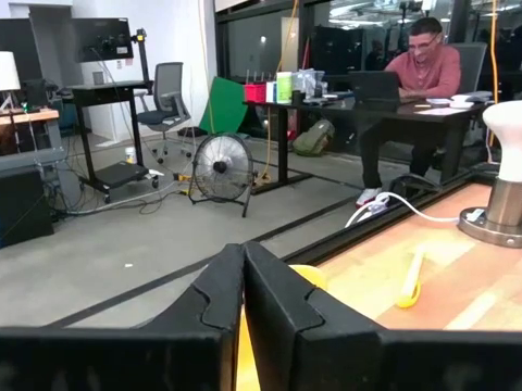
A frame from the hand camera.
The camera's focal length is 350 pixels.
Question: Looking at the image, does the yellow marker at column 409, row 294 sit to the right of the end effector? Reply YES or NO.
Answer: YES

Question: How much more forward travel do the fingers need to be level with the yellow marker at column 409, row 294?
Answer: 215 mm

